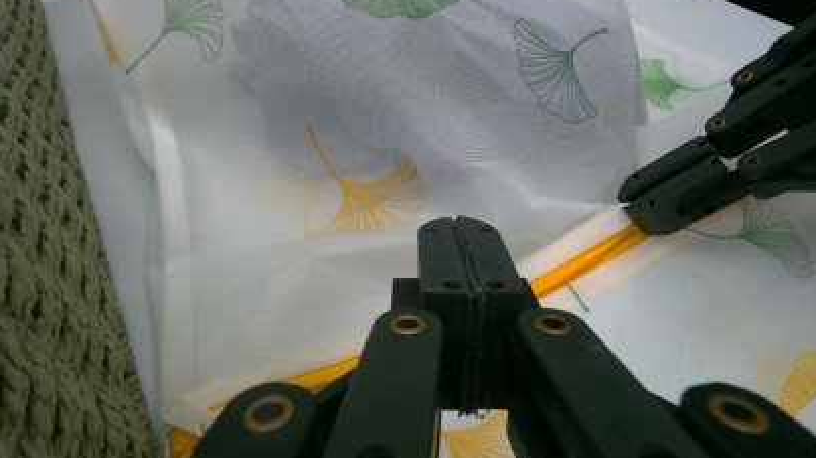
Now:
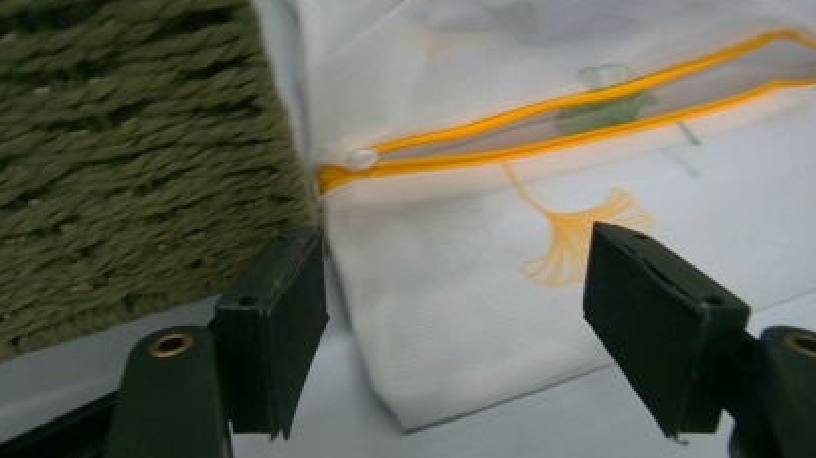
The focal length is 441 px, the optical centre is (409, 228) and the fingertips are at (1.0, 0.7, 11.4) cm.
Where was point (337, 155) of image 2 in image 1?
[192, 415]
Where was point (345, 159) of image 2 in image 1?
[200, 423]
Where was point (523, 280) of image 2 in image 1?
out of view
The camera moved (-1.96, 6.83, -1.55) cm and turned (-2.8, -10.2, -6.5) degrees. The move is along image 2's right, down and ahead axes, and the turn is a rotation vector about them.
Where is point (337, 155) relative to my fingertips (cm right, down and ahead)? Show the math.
In image 1: (192, 415)
Lens distortion: small
With the camera's turn undone = (192, 415) rotated by (2.8, 10.2, 6.5) degrees = (269, 359)
Parallax in y = 359 - 155 = 204 px
Pixels from centre = 359 - 228 = 131 px
Depth = (focal length * move down - pixels from centre * move ahead) / parallax = (441 * 6.83 - 131 * (-1.55)) / 204 = (3012.03 - (-203.05)) / 204 = 3215.08 / 204 = 15.8 cm
Right of the camera = (x - centre x) * depth / focal length = (337 - 409) * 15.8 / 441 = -2.6 cm
Down from the camera = (y - centre y) * depth / focal length = (155 - 228) * 15.8 / 441 = -2.6 cm
Offset = (right, down, depth) - fingertips = (-2.6, -2.6, 15.8) - (1.0, 0.7, 11.4) = (-3.6, -3.3, 4.4) cm
Between the fingers? no
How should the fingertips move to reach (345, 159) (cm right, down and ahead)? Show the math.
In image 1: (200, 423)
Lens distortion: small
With the camera's turn undone = (200, 423) rotated by (2.8, 10.2, 6.5) degrees = (275, 367)
Parallax in y = 367 - 159 = 208 px
Pixels from centre = 367 - 228 = 139 px
Depth = (focal length * move down - pixels from centre * move ahead) / parallax = (441 * 6.83 - 139 * (-1.55)) / 208 = (3012.03 - (-215.45)) / 208 = 3227.48 / 208 = 15.5 cm
Right of the camera = (x - centre x) * depth / focal length = (345 - 409) * 15.5 / 441 = -2.2 cm
Down from the camera = (y - centre y) * depth / focal length = (159 - 228) * 15.5 / 441 = -2.4 cm
Offset = (right, down, depth) - fingertips = (-2.2, -2.4, 15.5) - (1.0, 0.7, 11.4) = (-3.2, -3.1, 4.1) cm
Between the fingers? no
